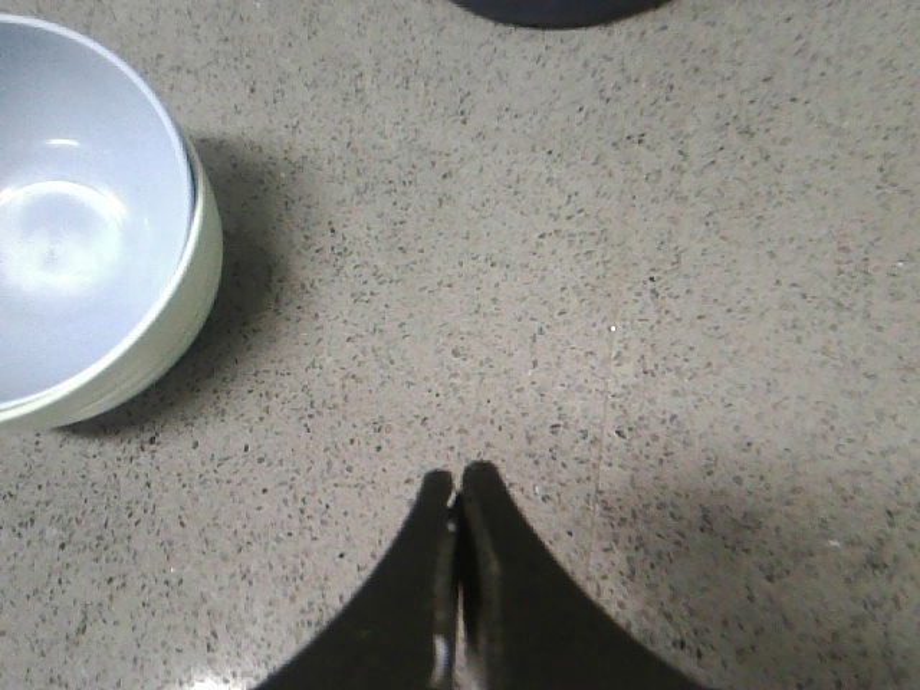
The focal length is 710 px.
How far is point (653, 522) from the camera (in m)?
0.228
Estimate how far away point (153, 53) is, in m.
0.357
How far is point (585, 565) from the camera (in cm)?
22.6
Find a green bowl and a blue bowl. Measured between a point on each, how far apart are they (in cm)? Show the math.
Green bowl: at (194, 288), depth ≈ 23.7 cm
Blue bowl: at (72, 237), depth ≈ 28.8 cm
Difference across the image ≈ 7.1 cm
Depth difference = 28.8 − 23.7 = 5.1 cm
Total distance = √(difference across the image² + depth difference²) = √(7.1² + 5.1²) = 8.7 cm
